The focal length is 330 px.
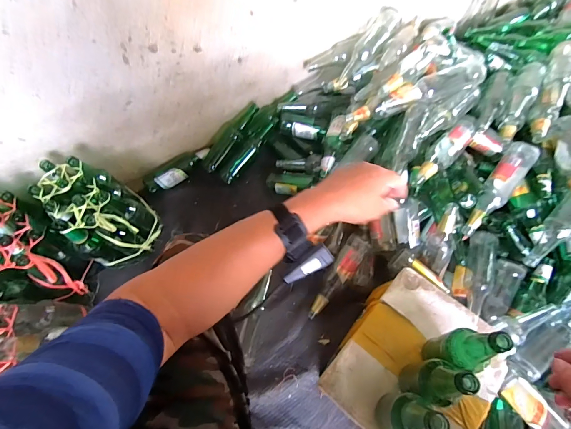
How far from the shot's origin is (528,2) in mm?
1173

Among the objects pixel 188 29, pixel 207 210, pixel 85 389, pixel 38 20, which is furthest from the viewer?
pixel 207 210

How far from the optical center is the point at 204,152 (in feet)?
3.496

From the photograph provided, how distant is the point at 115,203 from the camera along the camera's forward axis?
0.854 metres

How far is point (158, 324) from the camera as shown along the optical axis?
33.8 centimetres

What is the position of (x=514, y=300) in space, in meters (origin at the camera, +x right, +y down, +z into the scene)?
(0.606, 0.228, 0.863)

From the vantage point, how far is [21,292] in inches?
30.11

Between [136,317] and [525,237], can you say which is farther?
[525,237]

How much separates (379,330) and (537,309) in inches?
16.98

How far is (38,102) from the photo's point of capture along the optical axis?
28.54 inches

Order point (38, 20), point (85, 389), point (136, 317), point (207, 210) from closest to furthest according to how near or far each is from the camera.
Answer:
point (85, 389) → point (136, 317) → point (38, 20) → point (207, 210)

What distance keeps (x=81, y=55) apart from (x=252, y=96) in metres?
0.460

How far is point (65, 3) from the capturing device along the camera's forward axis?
2.005 feet

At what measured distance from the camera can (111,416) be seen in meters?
0.241

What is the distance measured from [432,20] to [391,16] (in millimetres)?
203

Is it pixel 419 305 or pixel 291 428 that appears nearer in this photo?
pixel 419 305

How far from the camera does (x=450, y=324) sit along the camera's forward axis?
2.224 ft

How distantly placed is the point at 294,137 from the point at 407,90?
0.354 metres

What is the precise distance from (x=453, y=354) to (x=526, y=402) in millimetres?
396

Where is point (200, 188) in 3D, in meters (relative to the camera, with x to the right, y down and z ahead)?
(-0.271, -0.083, 1.039)

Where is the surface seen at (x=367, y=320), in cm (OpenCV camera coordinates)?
(17.5, 22.6, 69.7)

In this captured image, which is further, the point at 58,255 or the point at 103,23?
the point at 58,255

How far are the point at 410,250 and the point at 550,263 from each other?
33.3 centimetres
